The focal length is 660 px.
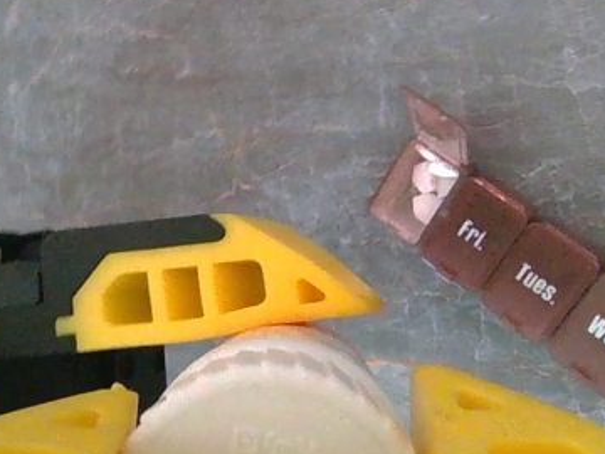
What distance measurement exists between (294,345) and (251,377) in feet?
0.036

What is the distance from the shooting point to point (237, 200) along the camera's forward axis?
33.6 centimetres

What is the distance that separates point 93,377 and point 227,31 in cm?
20.7

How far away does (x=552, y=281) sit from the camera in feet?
0.782

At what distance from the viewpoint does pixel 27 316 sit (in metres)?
0.138

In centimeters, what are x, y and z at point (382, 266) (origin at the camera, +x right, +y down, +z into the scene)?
(3.5, 1.7, 29.8)

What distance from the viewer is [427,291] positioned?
0.947 ft

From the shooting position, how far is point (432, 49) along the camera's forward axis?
0.887 feet

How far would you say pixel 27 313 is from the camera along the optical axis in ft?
0.452

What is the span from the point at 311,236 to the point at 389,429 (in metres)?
0.240

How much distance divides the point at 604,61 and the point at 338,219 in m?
0.129

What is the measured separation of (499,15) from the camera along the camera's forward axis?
0.835 feet

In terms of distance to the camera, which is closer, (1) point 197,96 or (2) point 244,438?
(2) point 244,438

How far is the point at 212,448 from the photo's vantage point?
76 mm

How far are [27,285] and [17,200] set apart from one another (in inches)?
12.80

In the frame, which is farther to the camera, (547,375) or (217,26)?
(217,26)

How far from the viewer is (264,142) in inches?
12.67

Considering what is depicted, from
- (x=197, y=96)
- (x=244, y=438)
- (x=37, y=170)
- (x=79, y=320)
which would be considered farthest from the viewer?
(x=37, y=170)

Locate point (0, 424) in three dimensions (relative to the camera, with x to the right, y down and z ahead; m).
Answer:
(-0.034, 0.022, 0.076)

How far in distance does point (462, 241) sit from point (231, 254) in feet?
0.451

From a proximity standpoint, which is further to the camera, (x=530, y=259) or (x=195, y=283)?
(x=530, y=259)

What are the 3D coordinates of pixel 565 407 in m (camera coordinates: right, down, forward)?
(0.102, 0.069, 0.266)

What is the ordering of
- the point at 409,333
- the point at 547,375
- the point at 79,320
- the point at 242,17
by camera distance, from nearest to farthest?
the point at 79,320
the point at 547,375
the point at 409,333
the point at 242,17
